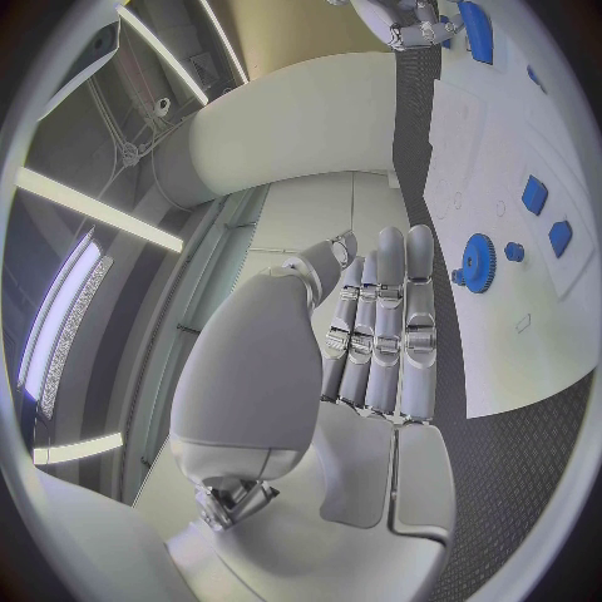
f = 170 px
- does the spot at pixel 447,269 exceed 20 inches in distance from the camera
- no
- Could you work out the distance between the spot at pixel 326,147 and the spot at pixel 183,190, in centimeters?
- Around 145.7 centimeters, point to point.
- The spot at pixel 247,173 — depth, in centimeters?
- Depth: 121.0 centimeters.
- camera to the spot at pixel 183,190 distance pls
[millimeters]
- Around 1352 millimeters.
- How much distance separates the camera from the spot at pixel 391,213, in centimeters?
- The spot at pixel 391,213 sits about 115.0 centimeters away.
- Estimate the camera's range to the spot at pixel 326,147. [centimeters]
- Looks like 95.4 centimeters.
